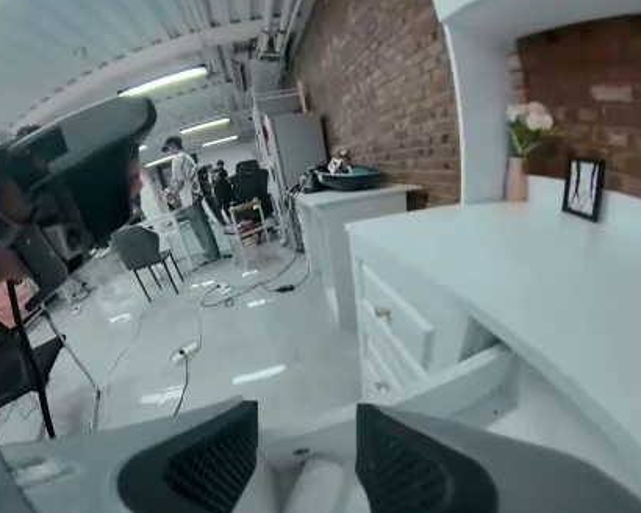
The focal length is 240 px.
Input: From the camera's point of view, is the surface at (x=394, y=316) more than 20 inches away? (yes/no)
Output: No.
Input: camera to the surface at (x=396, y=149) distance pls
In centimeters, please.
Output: 145.2
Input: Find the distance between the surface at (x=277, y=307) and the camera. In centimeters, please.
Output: 172.4
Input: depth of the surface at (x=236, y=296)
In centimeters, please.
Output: 200.4
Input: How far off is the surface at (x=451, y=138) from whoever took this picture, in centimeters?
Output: 98.6
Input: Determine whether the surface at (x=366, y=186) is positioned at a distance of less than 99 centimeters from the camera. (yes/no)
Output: No.
